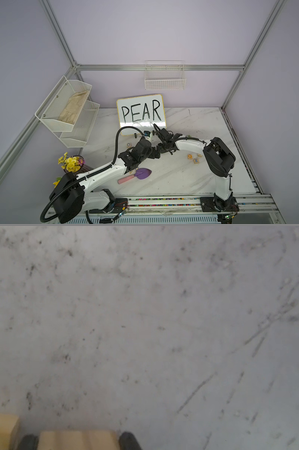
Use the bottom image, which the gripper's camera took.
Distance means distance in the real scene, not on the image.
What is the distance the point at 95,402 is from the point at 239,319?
0.218 ft

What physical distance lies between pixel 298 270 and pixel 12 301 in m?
0.12

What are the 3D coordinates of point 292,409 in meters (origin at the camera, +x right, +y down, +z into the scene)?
(0.054, 0.026, 0.126)

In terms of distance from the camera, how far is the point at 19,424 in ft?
0.32

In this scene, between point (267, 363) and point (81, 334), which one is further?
point (267, 363)

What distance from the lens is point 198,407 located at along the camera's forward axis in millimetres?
116

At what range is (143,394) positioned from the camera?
4.31 inches

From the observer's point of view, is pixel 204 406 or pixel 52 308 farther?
pixel 204 406

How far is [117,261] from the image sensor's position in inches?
3.88

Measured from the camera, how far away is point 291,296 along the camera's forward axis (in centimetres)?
11.9

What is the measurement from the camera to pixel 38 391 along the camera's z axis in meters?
0.10

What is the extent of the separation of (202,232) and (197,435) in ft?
0.25

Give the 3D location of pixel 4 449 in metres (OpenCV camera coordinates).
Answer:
(-0.053, 0.039, 0.086)

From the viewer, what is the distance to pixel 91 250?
0.10 m

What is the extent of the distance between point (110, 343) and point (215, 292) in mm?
46

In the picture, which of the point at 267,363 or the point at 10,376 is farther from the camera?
the point at 267,363

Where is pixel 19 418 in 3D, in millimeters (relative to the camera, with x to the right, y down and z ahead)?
(-55, 32, 98)

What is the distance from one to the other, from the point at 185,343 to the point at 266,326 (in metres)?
0.03

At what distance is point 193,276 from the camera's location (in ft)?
0.35

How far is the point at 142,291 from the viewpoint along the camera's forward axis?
0.10 meters

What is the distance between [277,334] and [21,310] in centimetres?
10.4
